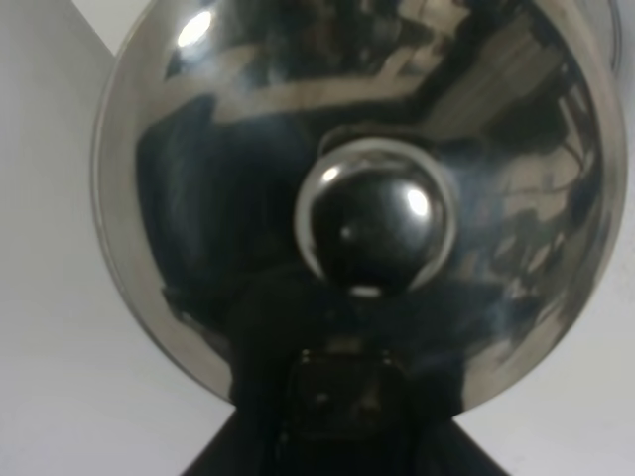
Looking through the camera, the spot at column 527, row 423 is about 0.35 m away.
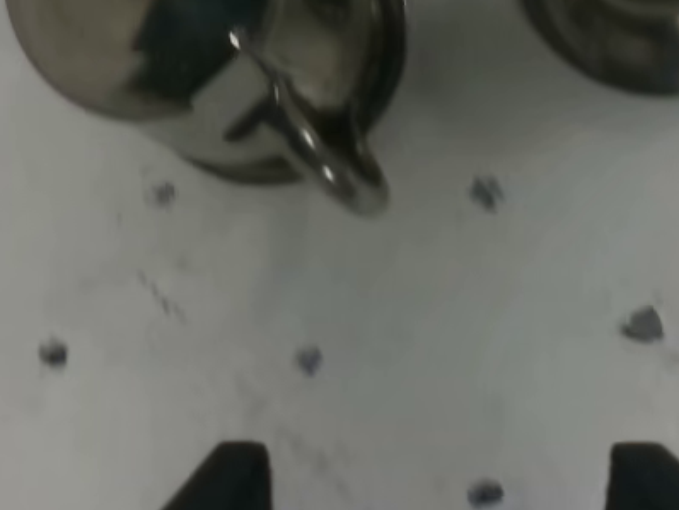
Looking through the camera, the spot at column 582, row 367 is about 0.31 m away.
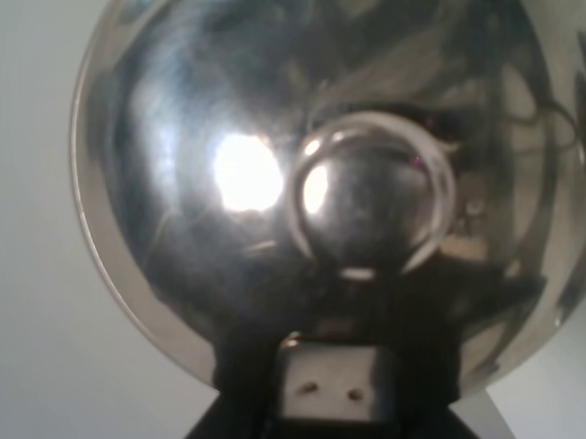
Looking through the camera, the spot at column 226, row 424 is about 0.09 m away.
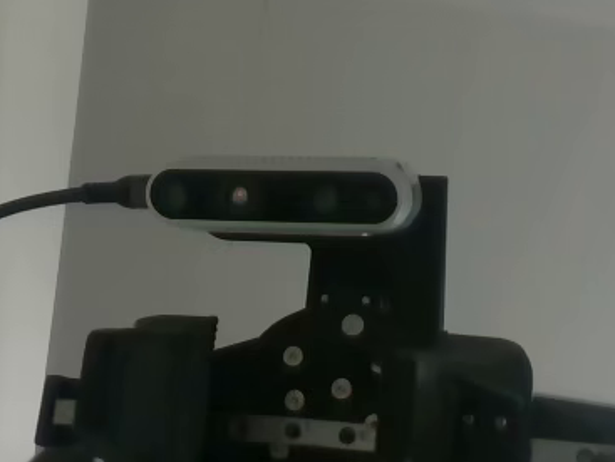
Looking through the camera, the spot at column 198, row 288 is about 0.81 m away.
